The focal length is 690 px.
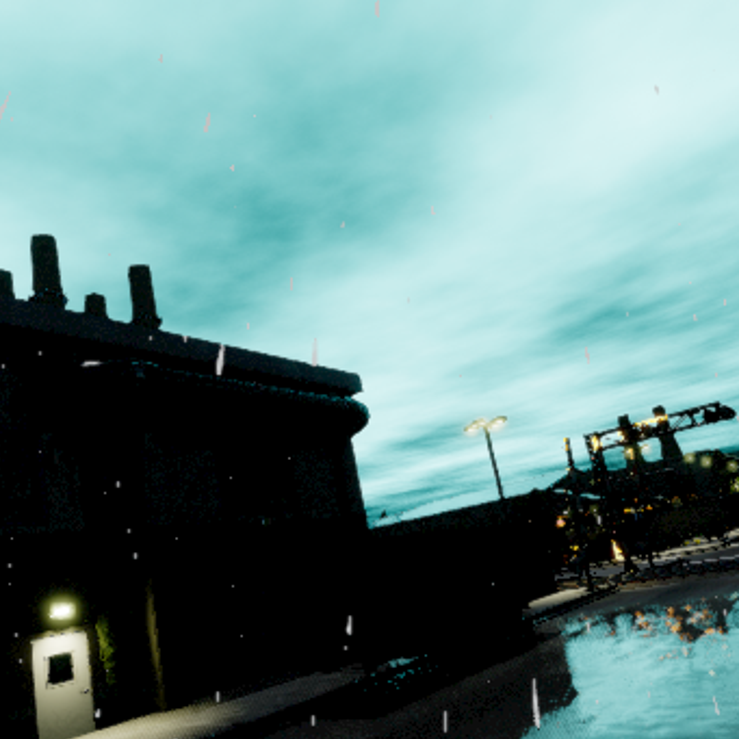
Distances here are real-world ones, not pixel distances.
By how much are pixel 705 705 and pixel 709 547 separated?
55.8 meters

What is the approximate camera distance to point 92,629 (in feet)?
54.1

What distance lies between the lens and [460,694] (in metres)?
14.7

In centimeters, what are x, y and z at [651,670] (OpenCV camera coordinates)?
(559, 618, 1410)

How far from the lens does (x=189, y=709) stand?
16.7m

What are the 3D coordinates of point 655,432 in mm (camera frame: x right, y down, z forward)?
(17440, 4325, 44831)

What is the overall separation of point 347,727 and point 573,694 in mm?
4341

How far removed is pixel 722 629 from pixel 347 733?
10.6 m

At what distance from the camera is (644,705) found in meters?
11.4

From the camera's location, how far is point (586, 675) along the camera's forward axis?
14.7m

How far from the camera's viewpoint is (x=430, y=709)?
13.6 m

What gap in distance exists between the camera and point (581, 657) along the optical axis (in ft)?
55.6

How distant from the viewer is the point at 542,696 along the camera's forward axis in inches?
520

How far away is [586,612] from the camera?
2732cm

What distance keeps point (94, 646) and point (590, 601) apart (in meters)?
22.4

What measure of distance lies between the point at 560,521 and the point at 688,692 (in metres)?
24.0

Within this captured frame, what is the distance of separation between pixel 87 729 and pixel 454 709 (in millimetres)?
9035

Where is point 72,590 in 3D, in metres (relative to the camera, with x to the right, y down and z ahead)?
(-7.54, 5.68, 16.41)
